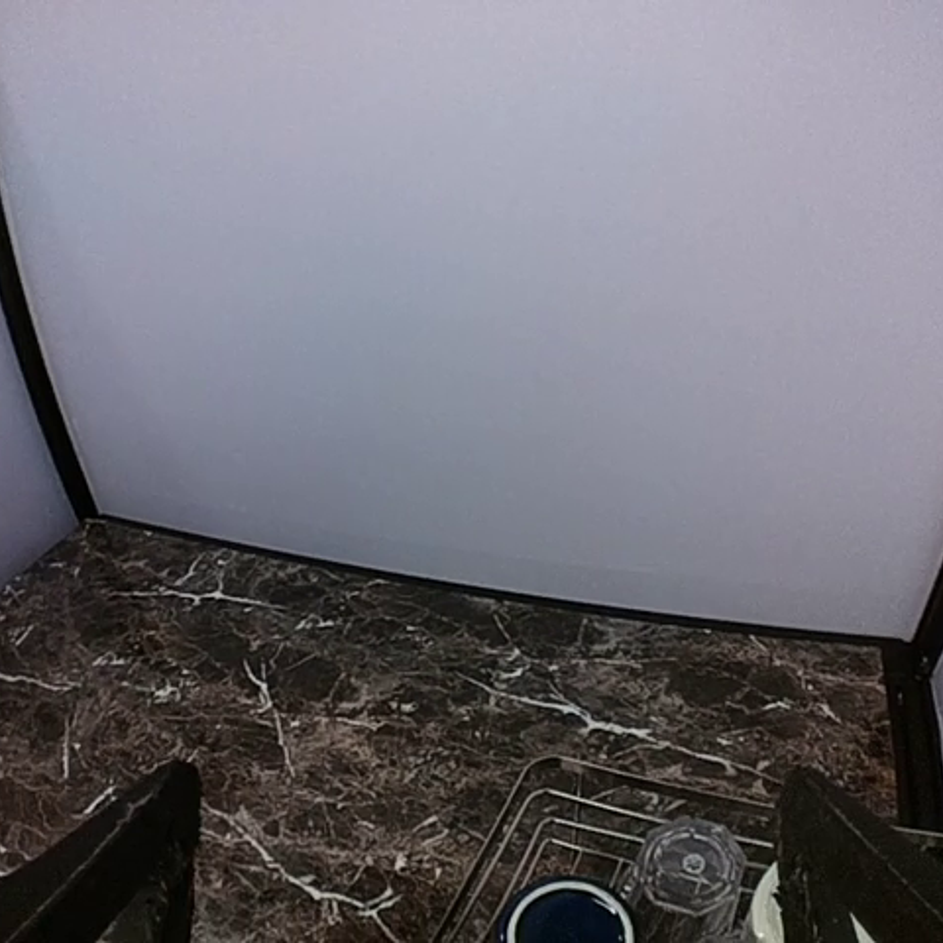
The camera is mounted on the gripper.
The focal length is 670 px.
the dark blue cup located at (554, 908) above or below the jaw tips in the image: Below.
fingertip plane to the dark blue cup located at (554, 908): 4.7 inches.
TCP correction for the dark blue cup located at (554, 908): Right by 1.5 inches, then down by 10.5 inches.
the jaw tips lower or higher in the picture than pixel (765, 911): Higher.
